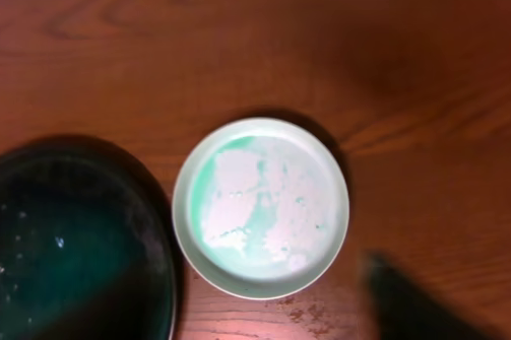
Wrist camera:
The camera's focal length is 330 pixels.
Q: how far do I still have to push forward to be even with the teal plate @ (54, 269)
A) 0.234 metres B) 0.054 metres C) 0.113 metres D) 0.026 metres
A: A)
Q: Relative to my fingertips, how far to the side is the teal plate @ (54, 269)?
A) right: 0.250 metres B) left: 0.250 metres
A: B)
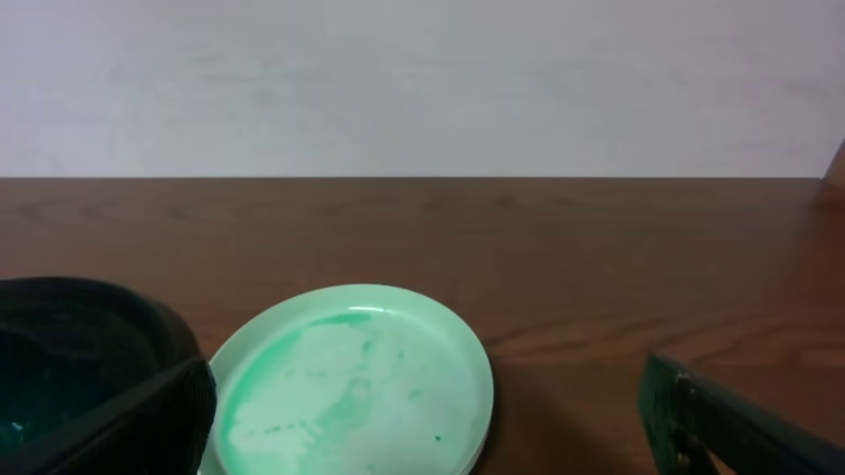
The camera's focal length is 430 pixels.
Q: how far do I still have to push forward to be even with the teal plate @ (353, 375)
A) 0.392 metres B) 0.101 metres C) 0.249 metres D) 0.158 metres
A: D)
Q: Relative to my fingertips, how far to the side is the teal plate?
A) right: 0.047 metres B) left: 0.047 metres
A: B)
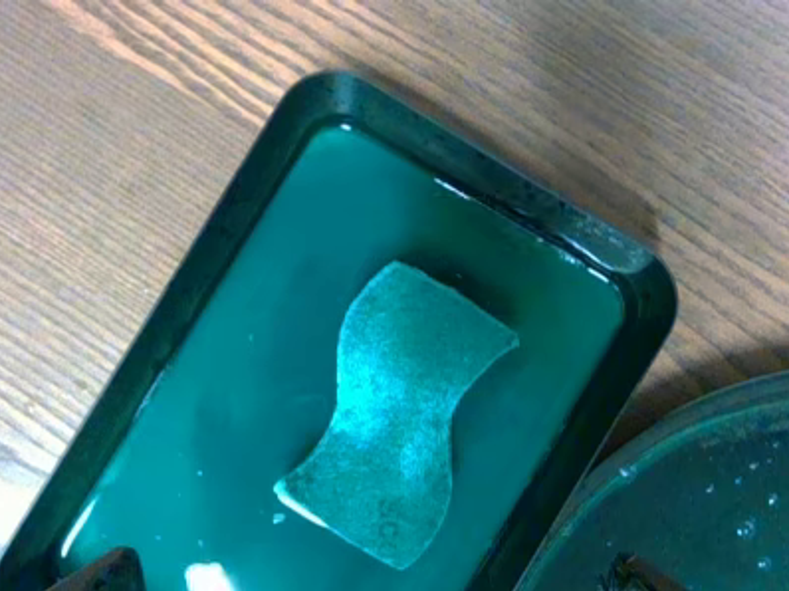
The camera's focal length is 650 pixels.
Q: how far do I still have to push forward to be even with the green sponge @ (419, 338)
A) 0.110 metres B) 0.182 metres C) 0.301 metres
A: B)
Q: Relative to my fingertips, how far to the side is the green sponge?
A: Right: 0.019 metres.
